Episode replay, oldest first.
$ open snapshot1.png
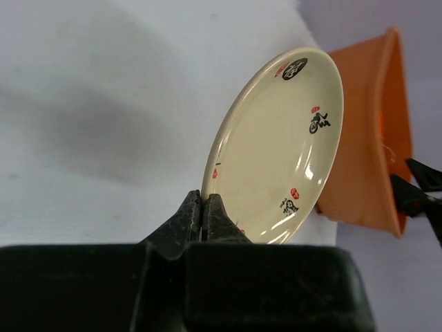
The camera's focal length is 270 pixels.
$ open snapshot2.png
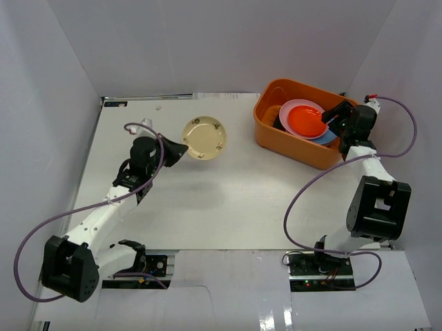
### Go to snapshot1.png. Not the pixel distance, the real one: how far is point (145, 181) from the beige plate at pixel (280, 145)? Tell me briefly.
Close to 0.159 m.

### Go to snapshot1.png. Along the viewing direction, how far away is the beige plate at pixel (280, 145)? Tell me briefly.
Somewhere near 0.201 m.

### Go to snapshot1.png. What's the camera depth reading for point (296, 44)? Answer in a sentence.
The depth is 0.567 m.

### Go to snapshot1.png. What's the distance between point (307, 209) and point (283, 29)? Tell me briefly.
Best guess: 0.425 m.

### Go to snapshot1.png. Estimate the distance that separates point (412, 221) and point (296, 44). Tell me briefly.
About 0.536 m, straight-line.

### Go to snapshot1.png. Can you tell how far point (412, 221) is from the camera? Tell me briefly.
Looks like 0.692 m.

